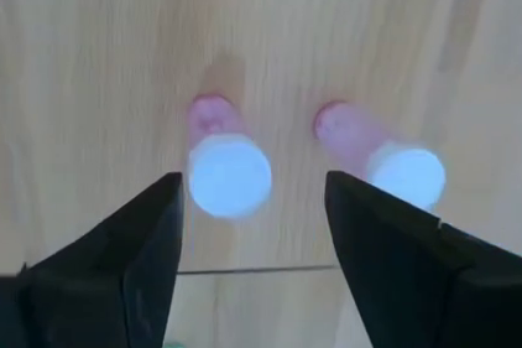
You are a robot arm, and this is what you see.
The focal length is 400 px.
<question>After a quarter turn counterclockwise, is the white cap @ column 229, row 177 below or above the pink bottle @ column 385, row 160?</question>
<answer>below</answer>
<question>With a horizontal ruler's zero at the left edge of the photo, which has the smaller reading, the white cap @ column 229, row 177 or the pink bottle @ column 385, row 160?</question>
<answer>the white cap</answer>
